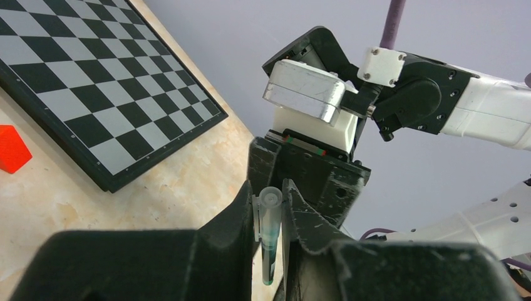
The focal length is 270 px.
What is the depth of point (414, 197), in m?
0.656
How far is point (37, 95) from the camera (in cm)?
26.4
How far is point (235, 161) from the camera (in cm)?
51.2
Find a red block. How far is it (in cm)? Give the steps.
Position in the image: (15, 155)
Edge pixels: (16, 131), (16, 171)
Apparent size = 171 - 131 = 40 px
Actual size ~ 3.5 cm
Depth = focal length * actual size / apparent size = 270 * 3.5 / 40 = 23.6 cm
